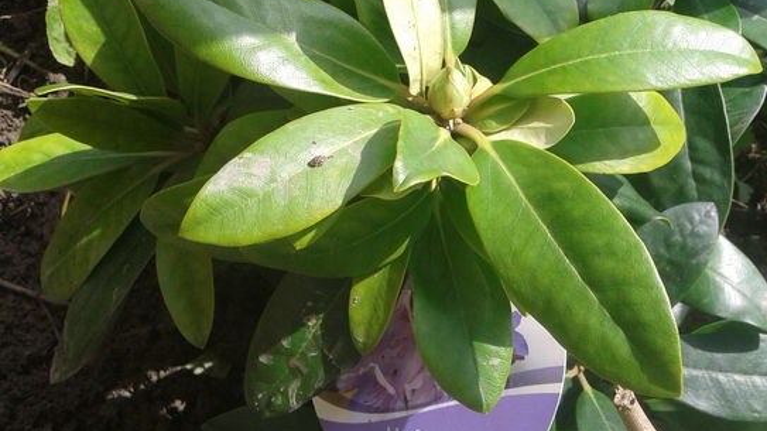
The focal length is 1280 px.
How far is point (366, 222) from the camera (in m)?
0.437
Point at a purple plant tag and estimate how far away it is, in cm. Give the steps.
Location: (432, 421)
Edge pixels: (322, 427), (557, 402)
Size in the image = √((557 - 322)² + (427 - 402)²) = 236 px
Physical size ≈ 8.8 cm
Distance = focal length × physical size / size in the image = 1280 × 8.8 / 236 = 47.7 cm
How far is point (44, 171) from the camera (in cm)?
46.6
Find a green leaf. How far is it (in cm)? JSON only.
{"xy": [256, 24], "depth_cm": 40.4}
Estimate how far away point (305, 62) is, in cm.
40.9
